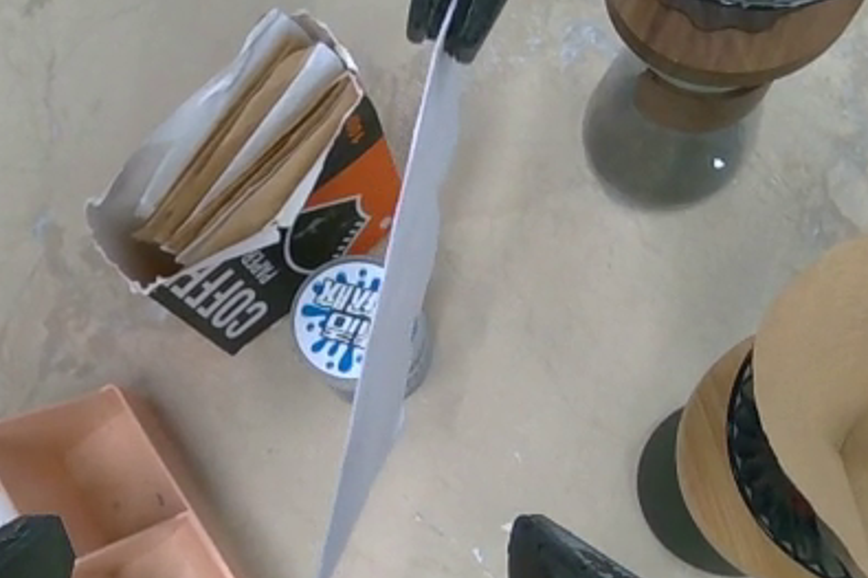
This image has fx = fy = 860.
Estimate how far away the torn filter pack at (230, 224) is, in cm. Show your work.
Actual span ≈ 13.1 cm
Edges: (158, 301), (361, 88)
Span in pixels = sqrt((361 - 158)^2 + (301 - 88)^2) = 294 px
Distance = focal length * actual span / span in pixels = 860 * 13.1 / 294 = 38.3 cm
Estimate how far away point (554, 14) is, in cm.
49.8
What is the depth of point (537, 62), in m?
0.495
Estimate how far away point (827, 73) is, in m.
0.463
